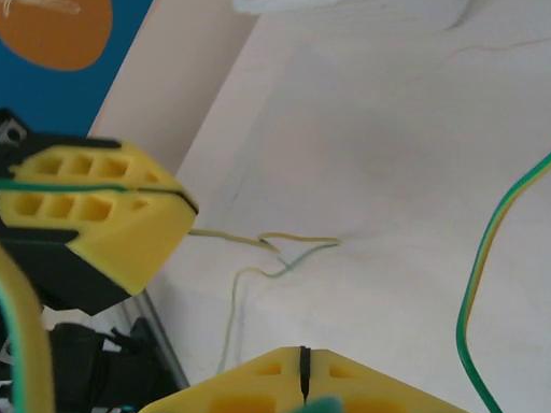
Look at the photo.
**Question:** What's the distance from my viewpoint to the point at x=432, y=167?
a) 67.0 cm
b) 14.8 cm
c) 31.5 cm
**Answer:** c) 31.5 cm

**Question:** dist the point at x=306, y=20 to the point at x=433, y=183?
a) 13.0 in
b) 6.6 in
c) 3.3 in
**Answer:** a) 13.0 in

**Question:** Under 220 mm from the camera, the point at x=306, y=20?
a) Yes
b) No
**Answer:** b) No

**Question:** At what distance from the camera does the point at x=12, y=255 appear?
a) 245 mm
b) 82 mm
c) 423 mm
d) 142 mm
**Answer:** d) 142 mm

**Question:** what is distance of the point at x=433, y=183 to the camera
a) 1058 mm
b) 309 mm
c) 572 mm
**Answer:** b) 309 mm

